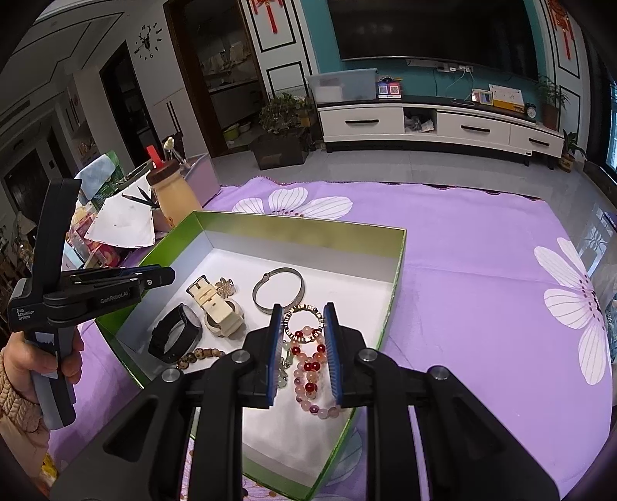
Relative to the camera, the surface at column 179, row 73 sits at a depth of 171.9 cm.
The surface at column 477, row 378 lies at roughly 13.9 cm from the camera.
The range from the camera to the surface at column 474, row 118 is 110.8 cm.
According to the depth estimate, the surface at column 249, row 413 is 16.5 cm from the camera.
